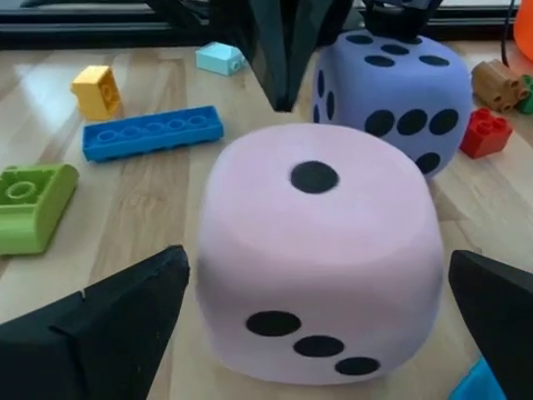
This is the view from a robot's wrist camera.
Query: After turning this image a quarter turn clockwise, is the blue block @ (132, 137) below or above the green block @ (21, 207)? Format: JSON
Result: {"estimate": "below"}
Query: Which side of the green block @ (21, 207), right or left, should a spoon go if it must sit between the green block @ (21, 207) and the pink die @ (320, 268) in the picture? Format: JSON
Result: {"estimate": "right"}
Query: Splitting the picture with one vertical line so the blue block @ (132, 137) and the pink die @ (320, 268) land on different sides, which side gets the blue block @ (132, 137): left or right? Format: JSON
Result: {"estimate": "left"}
